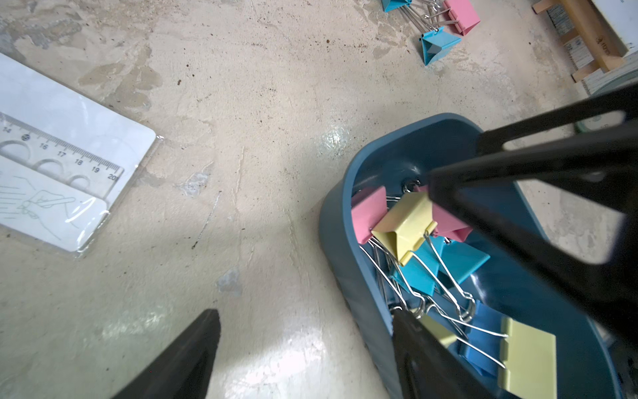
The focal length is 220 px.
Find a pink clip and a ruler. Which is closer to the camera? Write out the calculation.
Pink clip: at (369, 201), depth ~ 17.6 cm
Ruler: at (60, 167), depth ~ 12.8 cm
Depths: 12.8 < 17.6
Answer: ruler
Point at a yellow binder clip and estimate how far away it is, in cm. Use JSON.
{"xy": [406, 222], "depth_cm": 16.4}
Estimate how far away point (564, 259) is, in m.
0.080
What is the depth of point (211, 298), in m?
0.143
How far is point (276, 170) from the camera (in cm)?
17.9
